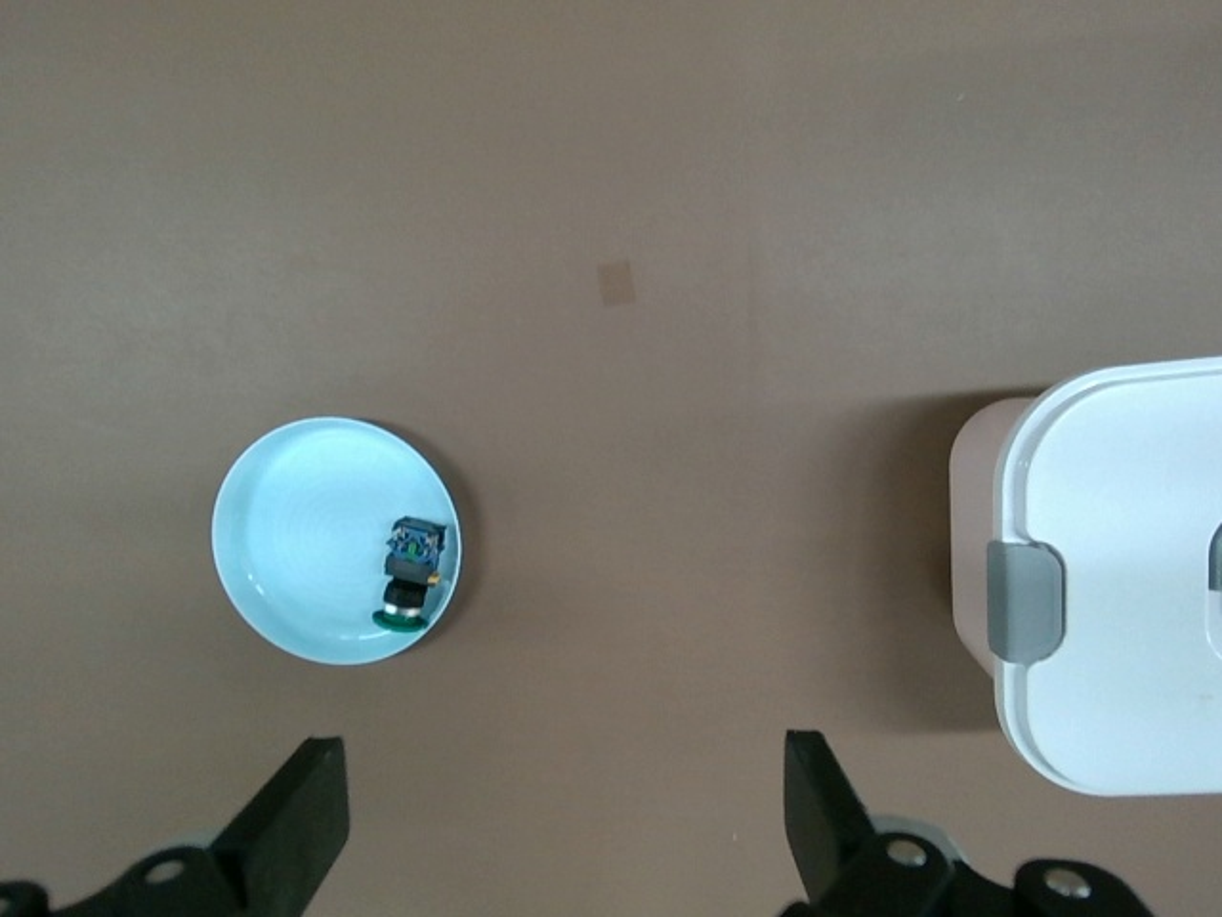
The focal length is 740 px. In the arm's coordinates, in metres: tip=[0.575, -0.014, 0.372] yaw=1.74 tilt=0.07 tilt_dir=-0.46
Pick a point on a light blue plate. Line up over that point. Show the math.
Light blue plate: pixel (312, 497)
Going straight down, the gripper lands at: (626, 474)
Error right in the image ≈ -0.235 m
Error up in the image ≈ -0.015 m
Image right, in the arm's axes = (cos(yaw), sin(yaw)) = (cos(1.74), sin(1.74)) = (-0.168, 0.986)
Image up, in the arm's axes = (-sin(yaw), cos(yaw)) = (-0.986, -0.168)
Move = error right · image right + error up · image up = -0.235 · (-0.168, 0.986) + (-0.015) · (-0.986, -0.168) = (0.054, -0.229) m
Goal = tip + move = (0.575, -0.014) + (0.054, -0.229) = (0.629, -0.243) m
Length of the move = √(0.054² + (-0.229)²) = 0.235 m
Lined up before moving (within 0.02 m)? 0.235 ≥ 0.02, so no
